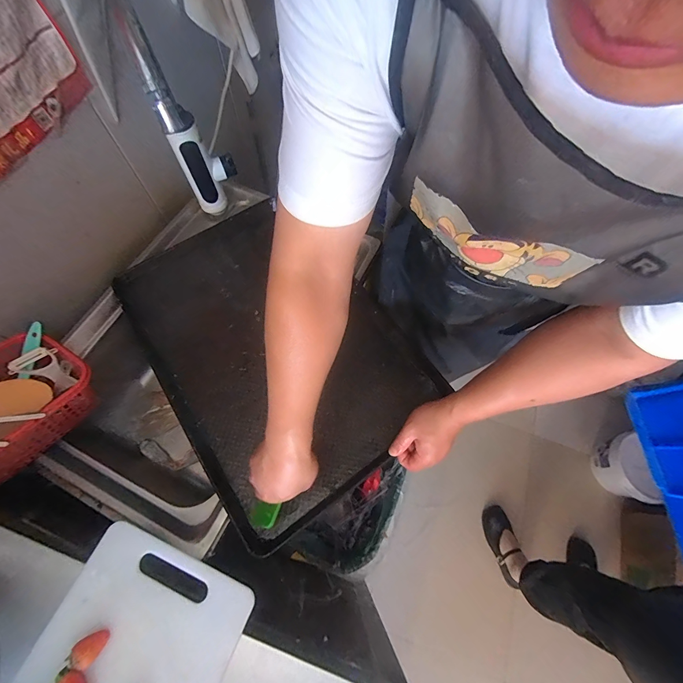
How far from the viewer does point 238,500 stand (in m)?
0.516

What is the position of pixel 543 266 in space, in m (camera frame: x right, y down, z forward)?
(0.170, -0.063, 0.278)

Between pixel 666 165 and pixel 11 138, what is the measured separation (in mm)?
750

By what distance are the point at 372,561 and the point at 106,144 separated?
1.024m

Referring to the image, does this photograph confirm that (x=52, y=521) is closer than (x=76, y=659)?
No

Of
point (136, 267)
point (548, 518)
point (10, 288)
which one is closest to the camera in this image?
point (10, 288)

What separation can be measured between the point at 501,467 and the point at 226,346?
1.158 m

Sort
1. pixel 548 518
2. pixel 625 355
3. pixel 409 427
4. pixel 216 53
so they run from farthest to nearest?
pixel 548 518 → pixel 216 53 → pixel 409 427 → pixel 625 355

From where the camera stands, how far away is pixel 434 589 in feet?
3.892

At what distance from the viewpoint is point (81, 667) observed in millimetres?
357

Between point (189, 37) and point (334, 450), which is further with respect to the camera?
point (189, 37)

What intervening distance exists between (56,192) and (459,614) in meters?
1.620

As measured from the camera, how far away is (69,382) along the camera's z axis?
56.7cm

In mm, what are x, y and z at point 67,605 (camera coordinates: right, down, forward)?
(-322, 311, 389)

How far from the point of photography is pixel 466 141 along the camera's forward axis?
20.8 centimetres

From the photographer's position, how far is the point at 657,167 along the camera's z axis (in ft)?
0.588

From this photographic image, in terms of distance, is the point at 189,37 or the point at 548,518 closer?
the point at 189,37

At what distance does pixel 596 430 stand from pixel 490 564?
0.638 m

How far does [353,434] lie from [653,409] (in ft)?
1.377

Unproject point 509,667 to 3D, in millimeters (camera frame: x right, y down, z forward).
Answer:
(540, 1047, 1059)

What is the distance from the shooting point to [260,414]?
0.581m

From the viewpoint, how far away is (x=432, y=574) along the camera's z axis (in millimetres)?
1200

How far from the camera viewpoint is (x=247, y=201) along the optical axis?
0.787 meters
